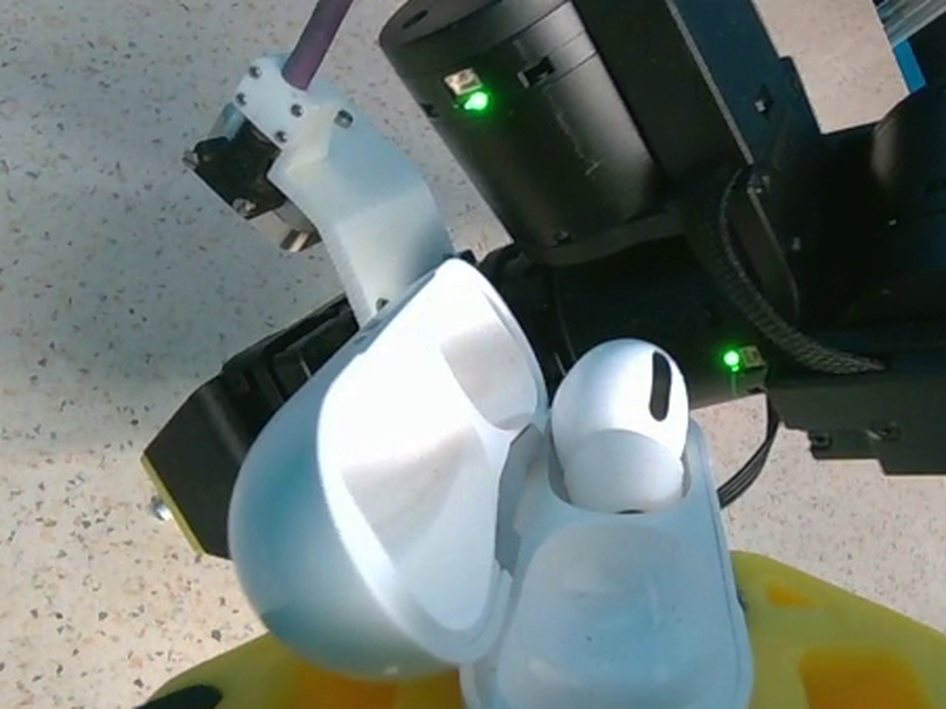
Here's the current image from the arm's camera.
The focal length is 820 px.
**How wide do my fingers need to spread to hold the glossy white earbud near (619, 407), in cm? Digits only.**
1.4

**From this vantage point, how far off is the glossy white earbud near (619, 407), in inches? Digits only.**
3.2

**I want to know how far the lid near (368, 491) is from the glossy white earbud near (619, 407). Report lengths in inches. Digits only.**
1.2

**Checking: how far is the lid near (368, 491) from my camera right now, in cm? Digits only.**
5.8

